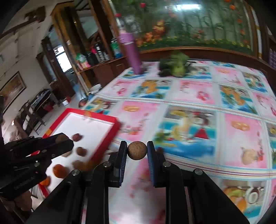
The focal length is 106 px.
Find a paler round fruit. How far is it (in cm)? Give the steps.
Location: (137, 150)
Edges: (137, 140), (137, 160)
Apparent size = 160 - 140 = 20 px
Physical size ≈ 2.1 cm
Distance from the camera = focal length * physical size / apparent size = 106 * 2.1 / 20 = 11.1 cm
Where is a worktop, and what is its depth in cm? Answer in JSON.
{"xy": [198, 96], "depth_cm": 25.3}
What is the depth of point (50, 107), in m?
2.985
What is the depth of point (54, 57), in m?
2.267
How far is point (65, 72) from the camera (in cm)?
368.6
